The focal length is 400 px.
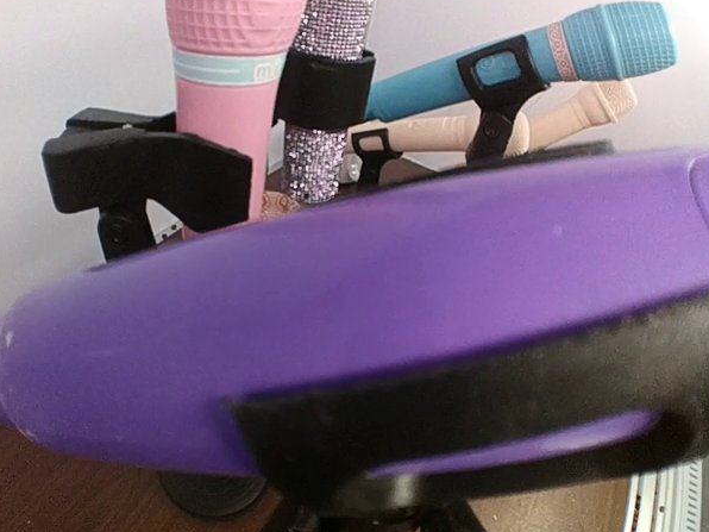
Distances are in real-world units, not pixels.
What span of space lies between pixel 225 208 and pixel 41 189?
0.41m

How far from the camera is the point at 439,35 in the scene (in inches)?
27.79

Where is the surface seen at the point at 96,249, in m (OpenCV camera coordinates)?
(-0.356, -0.026, 0.477)

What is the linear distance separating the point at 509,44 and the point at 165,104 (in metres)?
0.46

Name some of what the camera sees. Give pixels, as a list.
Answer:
- black clip (453, 436)

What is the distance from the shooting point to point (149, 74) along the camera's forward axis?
0.43m

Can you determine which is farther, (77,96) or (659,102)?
(659,102)

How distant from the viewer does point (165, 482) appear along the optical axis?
0.29 metres

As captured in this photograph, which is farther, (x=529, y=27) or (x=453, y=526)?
(x=529, y=27)

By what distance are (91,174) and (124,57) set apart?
39.9 centimetres

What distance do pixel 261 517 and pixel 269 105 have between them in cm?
32.8

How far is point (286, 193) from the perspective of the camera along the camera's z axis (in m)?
0.24

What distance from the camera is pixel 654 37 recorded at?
139mm

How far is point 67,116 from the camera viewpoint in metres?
0.36

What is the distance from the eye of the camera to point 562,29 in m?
0.17

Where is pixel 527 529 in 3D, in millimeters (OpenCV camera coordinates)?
(168, 256, 307)

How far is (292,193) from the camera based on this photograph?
0.24m

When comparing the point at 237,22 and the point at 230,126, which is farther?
the point at 230,126
